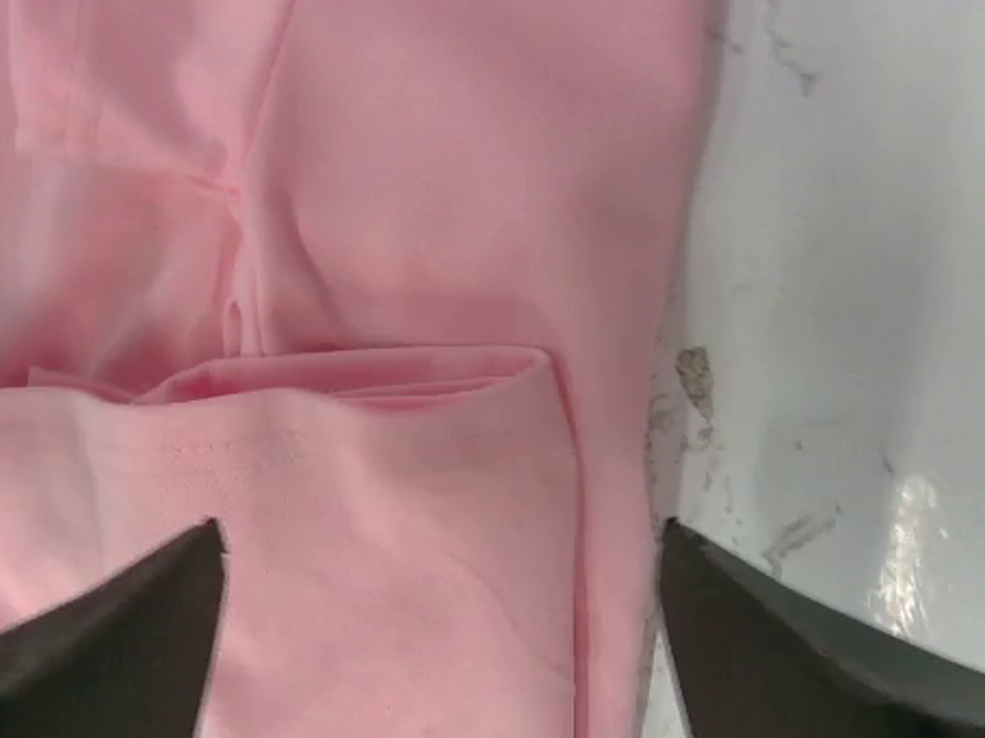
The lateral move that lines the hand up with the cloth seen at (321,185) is 3 centimeters to the left.
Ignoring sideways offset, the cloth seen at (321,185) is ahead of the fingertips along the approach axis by 9 centimeters.
